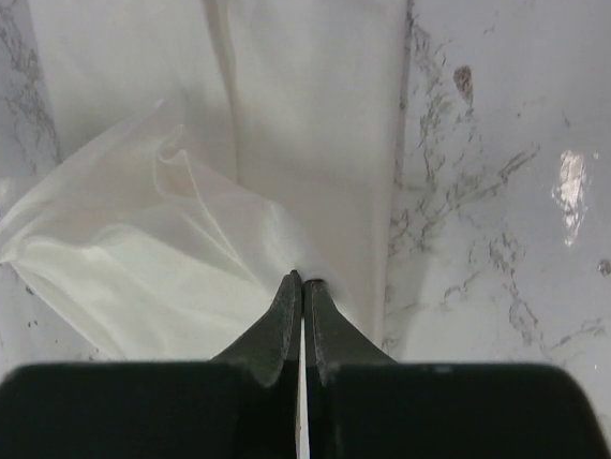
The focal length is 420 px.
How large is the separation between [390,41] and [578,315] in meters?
0.144

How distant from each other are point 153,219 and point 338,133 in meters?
0.100

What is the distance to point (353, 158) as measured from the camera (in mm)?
199

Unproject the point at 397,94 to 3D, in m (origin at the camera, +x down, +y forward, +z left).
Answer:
(-0.059, 0.183, -0.040)

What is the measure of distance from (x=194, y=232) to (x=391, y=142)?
105 millimetres

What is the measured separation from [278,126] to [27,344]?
1.177 ft

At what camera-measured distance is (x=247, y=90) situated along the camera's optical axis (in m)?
0.212

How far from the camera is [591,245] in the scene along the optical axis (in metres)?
0.168

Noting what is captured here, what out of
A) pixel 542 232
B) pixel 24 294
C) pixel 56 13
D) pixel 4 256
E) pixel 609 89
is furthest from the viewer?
pixel 24 294

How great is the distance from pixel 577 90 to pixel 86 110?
265 millimetres

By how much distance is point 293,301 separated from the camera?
0.117 meters

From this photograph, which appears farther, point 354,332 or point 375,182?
point 375,182

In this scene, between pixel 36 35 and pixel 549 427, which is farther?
pixel 36 35

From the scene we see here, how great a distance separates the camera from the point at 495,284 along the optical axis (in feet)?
0.626

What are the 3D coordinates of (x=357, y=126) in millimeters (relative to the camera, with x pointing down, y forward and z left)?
(-48, 194, -24)

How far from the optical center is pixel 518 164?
17.1cm

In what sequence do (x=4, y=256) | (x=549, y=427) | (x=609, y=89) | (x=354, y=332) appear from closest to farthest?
(x=549, y=427) → (x=354, y=332) → (x=609, y=89) → (x=4, y=256)

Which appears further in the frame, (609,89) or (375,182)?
(375,182)

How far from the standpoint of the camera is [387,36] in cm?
17.7

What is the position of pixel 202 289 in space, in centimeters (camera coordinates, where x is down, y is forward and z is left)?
(3.0, 21.5, 5.3)

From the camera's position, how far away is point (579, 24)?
148 millimetres

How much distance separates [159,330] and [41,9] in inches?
8.26

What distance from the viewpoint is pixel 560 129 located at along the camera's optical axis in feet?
0.527
